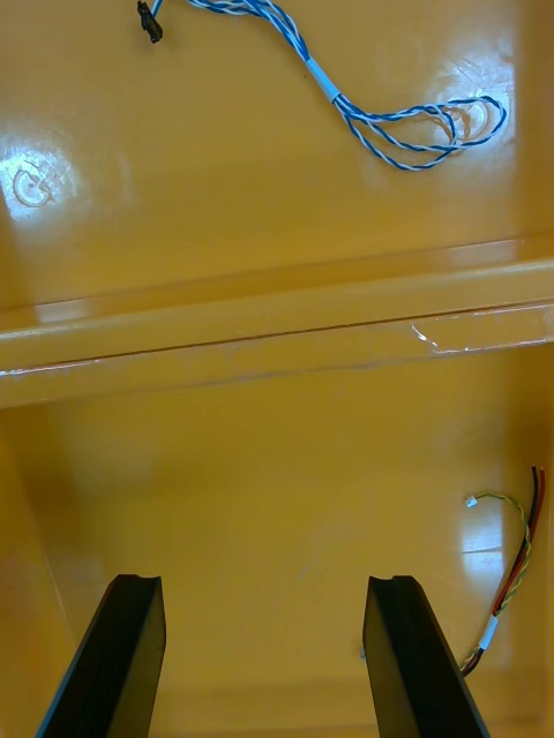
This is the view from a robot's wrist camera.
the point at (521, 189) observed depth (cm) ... 21
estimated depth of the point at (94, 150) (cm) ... 21
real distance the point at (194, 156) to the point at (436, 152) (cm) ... 11
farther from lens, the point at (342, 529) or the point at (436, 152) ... point at (342, 529)
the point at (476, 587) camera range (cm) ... 27
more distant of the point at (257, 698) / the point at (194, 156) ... point at (257, 698)
